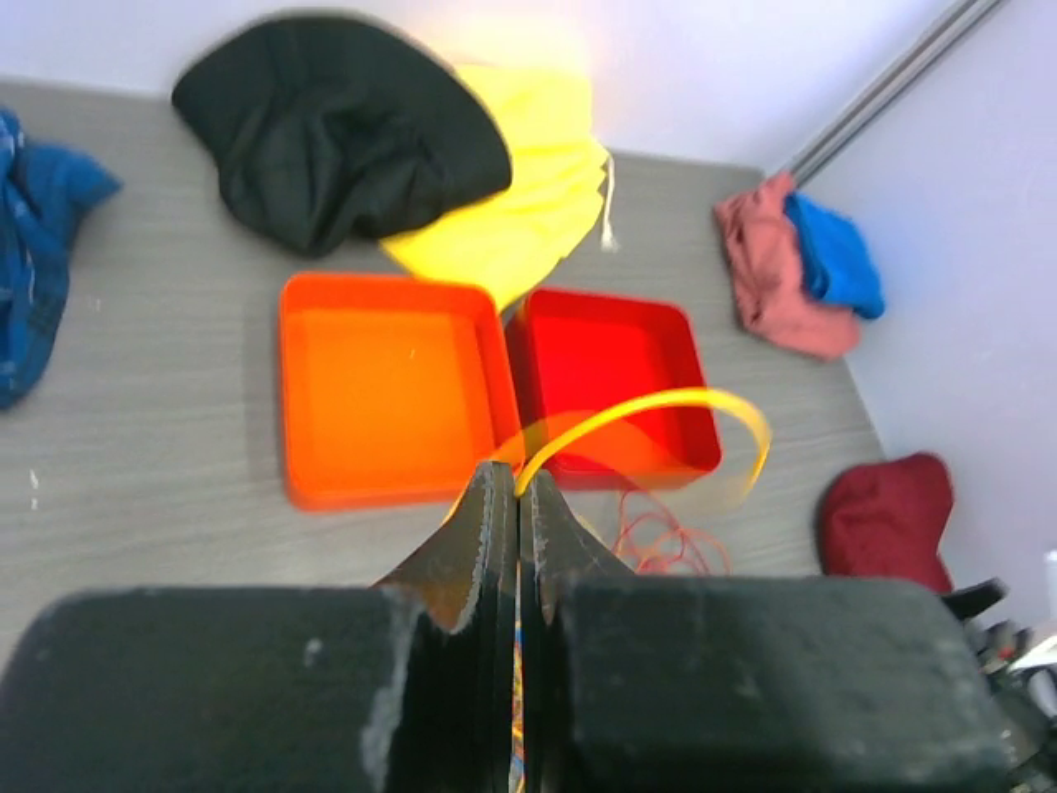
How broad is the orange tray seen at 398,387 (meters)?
Something like 0.190 meters.
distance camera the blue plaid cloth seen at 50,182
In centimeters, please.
It's about 45.8 centimeters away.
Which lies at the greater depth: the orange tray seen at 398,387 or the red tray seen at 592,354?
My answer is the red tray.
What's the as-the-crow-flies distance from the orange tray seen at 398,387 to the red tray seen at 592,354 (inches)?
Around 8.2 inches.
